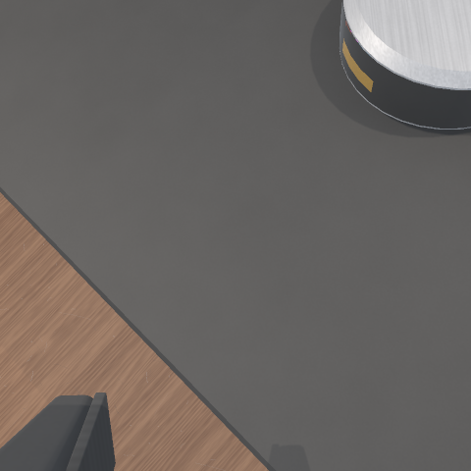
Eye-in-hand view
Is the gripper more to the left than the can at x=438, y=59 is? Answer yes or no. Yes
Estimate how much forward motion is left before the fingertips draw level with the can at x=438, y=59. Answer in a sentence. In the pointing direction, the distance still to close between the jaws and the can at x=438, y=59 is 11 centimetres.
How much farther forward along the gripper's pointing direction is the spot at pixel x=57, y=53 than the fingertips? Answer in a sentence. Only counting the approach direction, the spot at pixel x=57, y=53 is forward of the fingertip plane by 19 centimetres.
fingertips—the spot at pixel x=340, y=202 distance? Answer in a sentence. The spot at pixel x=340, y=202 lies roughly 13 centimetres from the fingertips.
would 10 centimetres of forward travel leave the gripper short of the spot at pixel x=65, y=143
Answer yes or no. Yes
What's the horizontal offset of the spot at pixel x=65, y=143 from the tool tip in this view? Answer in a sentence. Measured sideways from the fingers, the position of the spot at pixel x=65, y=143 is 8 centimetres left.
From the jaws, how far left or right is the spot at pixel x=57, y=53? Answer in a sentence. The arm's lateral step to align the jaws with the spot at pixel x=57, y=53 is 9 centimetres left.
